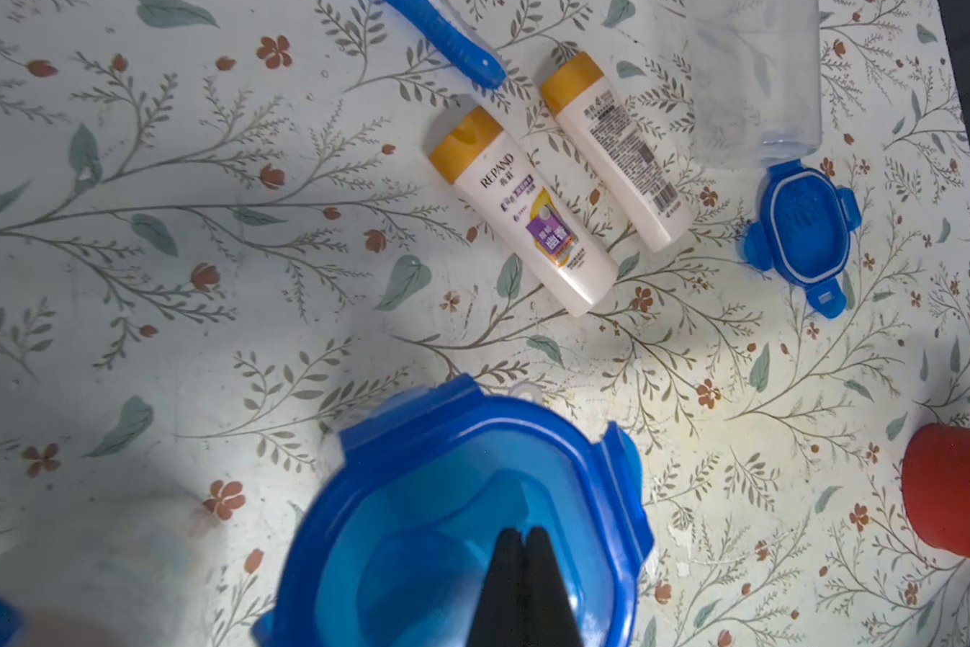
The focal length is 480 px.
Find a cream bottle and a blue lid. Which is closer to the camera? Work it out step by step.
Cream bottle: at (478, 158), depth ~ 25.1 cm
Blue lid: at (809, 212), depth ~ 37.2 cm
Comparison: 25.1 < 37.2
Closer to the camera: cream bottle
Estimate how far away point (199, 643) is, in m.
0.205
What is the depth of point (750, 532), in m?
0.319
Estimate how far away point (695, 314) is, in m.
0.323
